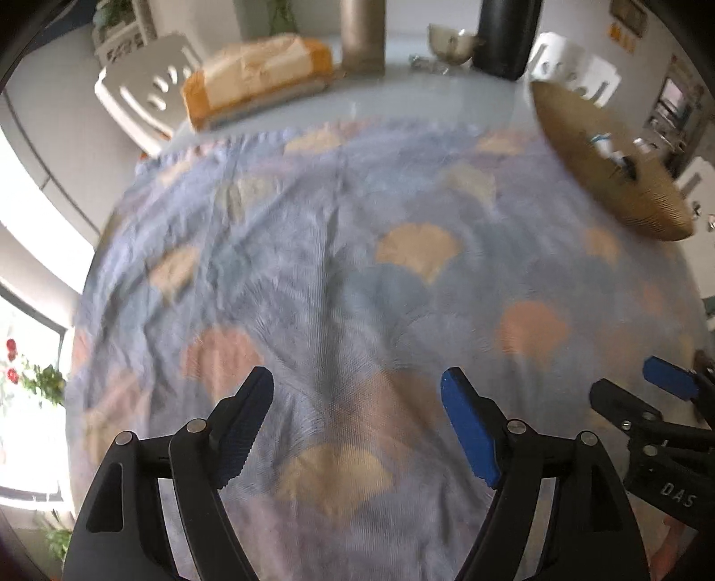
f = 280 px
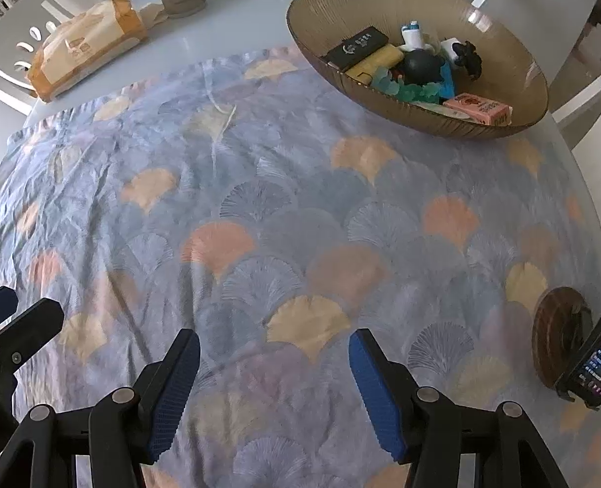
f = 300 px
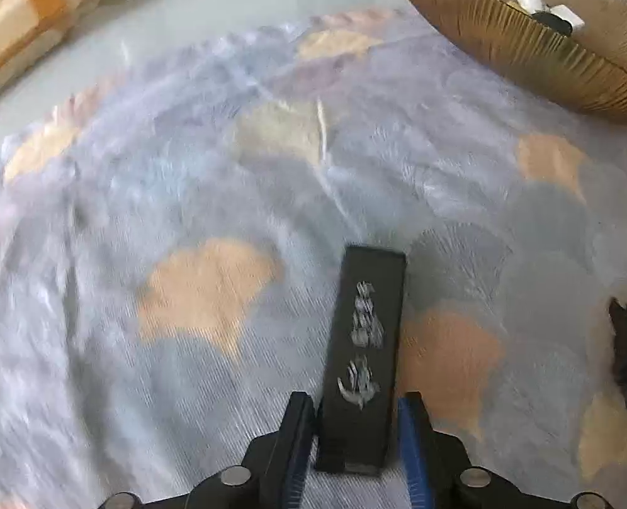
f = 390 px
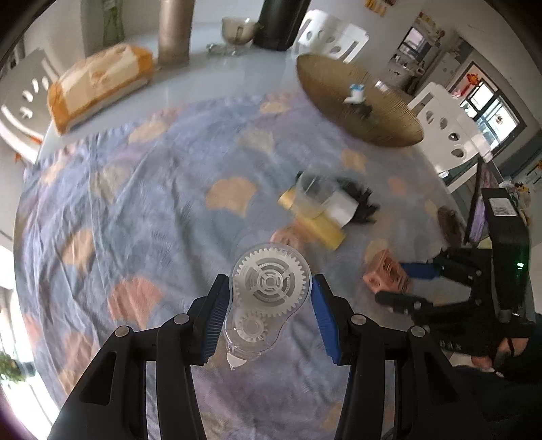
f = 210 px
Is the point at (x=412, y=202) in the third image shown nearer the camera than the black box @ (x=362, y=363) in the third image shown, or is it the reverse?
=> The black box @ (x=362, y=363) in the third image shown.
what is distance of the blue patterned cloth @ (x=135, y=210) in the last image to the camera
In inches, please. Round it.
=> 7 inches.
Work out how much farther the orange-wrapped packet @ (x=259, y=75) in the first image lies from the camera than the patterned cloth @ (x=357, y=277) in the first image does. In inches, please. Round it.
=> 3 inches.
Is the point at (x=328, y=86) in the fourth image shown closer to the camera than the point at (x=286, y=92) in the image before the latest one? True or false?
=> False.
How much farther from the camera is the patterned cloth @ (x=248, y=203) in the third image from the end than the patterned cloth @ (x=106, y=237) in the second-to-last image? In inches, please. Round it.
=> 3 inches.
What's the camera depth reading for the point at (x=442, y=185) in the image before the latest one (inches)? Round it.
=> 7 inches.
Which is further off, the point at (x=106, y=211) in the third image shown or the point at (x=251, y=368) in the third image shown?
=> The point at (x=106, y=211) in the third image shown.
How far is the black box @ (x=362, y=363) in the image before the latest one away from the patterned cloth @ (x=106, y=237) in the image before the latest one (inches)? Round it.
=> 5 inches.
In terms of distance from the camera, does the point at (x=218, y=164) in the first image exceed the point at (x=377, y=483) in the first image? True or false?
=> True.
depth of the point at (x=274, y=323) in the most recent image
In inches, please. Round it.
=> 5 inches.
